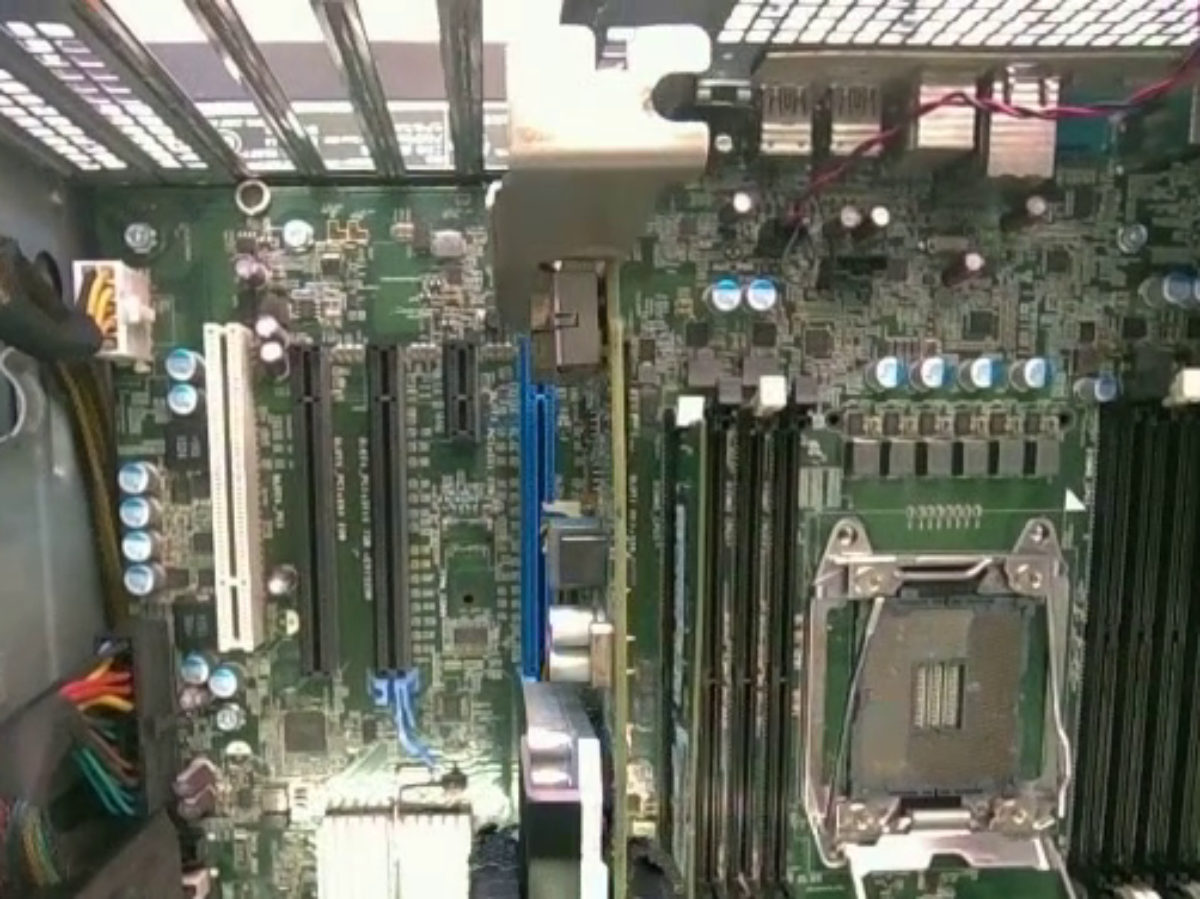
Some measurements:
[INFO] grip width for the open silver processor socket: 7.5 centimetres
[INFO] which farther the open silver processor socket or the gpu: The open silver processor socket
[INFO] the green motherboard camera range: 26.5 centimetres
